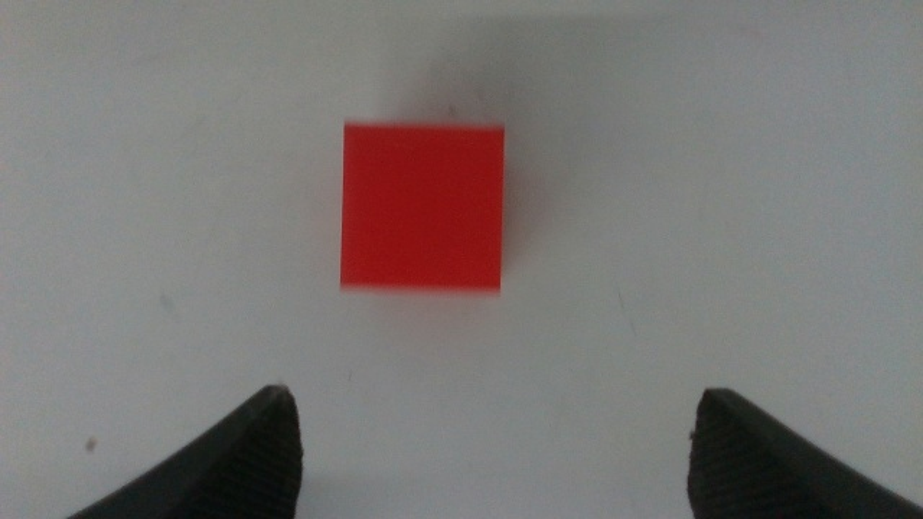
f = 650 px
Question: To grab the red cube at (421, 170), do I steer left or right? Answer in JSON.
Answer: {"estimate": "left"}

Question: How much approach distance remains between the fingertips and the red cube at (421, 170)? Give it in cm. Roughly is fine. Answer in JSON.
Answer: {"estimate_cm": 10}

